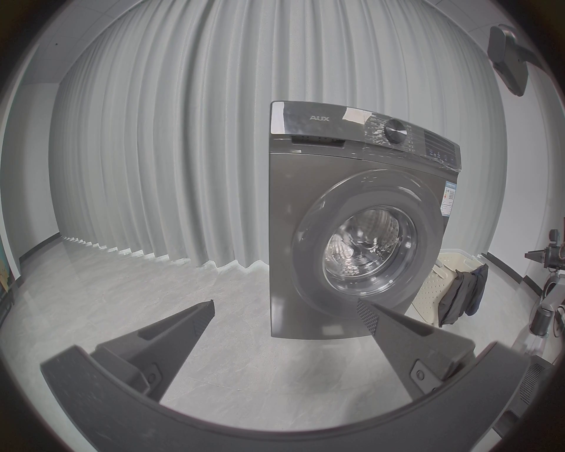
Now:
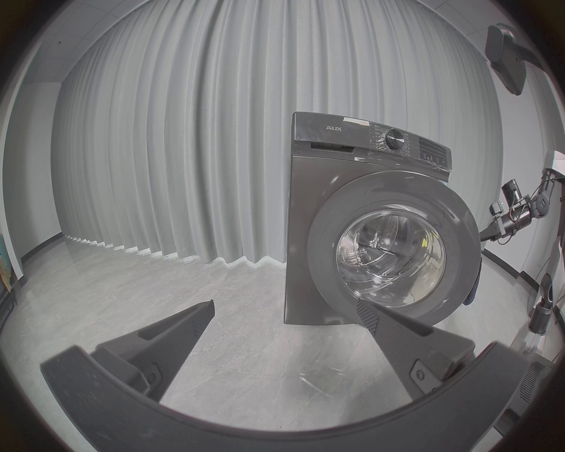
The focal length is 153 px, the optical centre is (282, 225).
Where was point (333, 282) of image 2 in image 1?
[322, 297]
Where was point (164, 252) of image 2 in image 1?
[157, 253]
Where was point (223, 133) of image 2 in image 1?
[211, 131]
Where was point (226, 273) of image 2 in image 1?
[216, 278]
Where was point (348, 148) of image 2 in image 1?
[338, 142]
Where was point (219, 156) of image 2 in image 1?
[207, 156]
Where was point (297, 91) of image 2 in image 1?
[290, 85]
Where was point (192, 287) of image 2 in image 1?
[180, 293]
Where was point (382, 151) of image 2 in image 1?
[380, 145]
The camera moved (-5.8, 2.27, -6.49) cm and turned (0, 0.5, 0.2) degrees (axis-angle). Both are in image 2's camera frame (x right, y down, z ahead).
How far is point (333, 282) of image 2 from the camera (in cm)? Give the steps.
Match in image 1: (322, 297)
Lens distortion: too large to triangulate
Estimated depth: about 50.2 cm
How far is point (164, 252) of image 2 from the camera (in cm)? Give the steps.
Match in image 1: (157, 253)
Lens distortion: too large to triangulate
Estimated depth: about 108.2 cm
